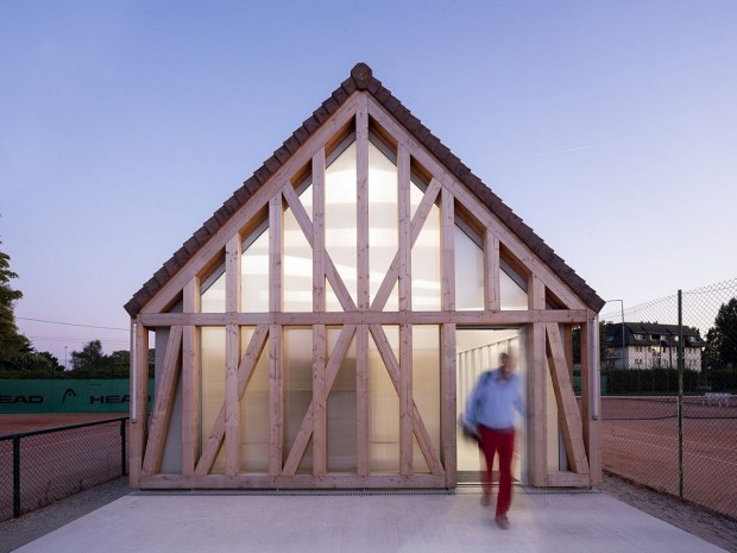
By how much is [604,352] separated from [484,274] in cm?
6664

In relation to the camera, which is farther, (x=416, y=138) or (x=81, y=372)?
(x=81, y=372)

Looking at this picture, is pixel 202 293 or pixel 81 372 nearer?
pixel 202 293

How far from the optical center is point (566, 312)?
8.13m

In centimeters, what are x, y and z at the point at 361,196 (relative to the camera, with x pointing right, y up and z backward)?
(-10, 120, -837)

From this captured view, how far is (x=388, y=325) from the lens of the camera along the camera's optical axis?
26.9 feet

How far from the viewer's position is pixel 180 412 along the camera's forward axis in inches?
325

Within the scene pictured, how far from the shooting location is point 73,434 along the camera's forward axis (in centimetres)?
1908

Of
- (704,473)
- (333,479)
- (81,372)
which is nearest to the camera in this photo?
(333,479)

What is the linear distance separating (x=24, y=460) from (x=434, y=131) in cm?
1206

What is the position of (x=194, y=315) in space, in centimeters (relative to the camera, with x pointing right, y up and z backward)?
(-257, -58, -816)

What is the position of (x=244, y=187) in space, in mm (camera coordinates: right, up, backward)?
(-1859, 1334, -8281)

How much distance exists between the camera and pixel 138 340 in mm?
8188

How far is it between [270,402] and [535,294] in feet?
13.7

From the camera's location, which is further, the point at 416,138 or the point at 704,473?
the point at 704,473

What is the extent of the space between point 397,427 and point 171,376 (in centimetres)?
338

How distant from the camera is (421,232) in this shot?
8.51m

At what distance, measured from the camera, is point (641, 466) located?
1101cm

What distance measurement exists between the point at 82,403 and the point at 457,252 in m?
30.7

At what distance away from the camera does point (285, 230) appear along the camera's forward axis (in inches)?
336

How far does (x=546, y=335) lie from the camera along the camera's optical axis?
8148 millimetres

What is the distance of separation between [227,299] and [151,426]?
7.00 ft

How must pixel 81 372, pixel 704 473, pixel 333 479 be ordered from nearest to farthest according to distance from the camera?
pixel 333 479 → pixel 704 473 → pixel 81 372
